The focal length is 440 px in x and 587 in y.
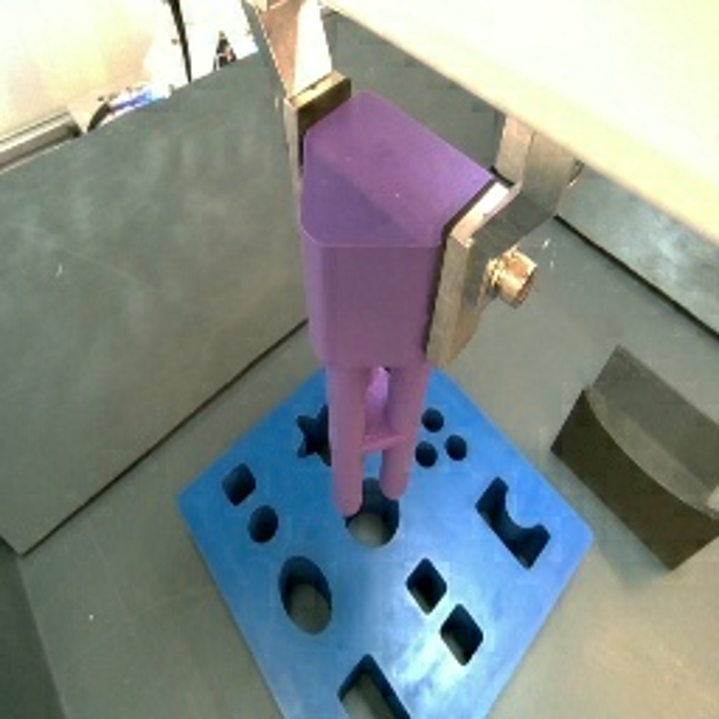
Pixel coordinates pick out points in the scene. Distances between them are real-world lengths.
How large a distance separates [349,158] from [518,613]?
0.885ft

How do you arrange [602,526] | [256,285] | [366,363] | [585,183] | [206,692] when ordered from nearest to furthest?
1. [366,363]
2. [206,692]
3. [602,526]
4. [256,285]
5. [585,183]

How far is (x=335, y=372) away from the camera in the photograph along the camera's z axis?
171mm

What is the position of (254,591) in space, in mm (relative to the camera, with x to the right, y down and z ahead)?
(-68, 121, 309)

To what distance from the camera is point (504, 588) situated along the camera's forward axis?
31.2cm

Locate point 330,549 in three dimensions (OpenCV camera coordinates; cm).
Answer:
(-1.6, 10.3, 32.4)

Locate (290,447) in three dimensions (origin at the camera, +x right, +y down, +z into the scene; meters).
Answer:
(-0.050, 0.053, 0.363)

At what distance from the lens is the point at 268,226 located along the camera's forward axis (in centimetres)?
46.3

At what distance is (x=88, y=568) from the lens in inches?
14.30

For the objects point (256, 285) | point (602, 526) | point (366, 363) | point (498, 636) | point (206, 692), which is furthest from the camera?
point (256, 285)

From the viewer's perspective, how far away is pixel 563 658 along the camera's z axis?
0.337 m

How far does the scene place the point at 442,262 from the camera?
13.0 cm

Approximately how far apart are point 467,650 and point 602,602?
0.403 feet

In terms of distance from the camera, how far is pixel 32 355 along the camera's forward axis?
0.352m

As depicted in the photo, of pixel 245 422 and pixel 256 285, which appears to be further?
pixel 256 285

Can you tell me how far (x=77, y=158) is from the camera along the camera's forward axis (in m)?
0.362

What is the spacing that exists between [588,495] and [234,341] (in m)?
0.357

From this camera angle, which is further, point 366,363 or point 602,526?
point 602,526

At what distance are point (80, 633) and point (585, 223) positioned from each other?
0.647 m

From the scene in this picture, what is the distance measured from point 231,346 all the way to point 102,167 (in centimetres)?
16.4

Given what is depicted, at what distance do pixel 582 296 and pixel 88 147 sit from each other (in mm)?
527

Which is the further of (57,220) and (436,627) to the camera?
(57,220)

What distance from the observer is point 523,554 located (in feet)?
1.188
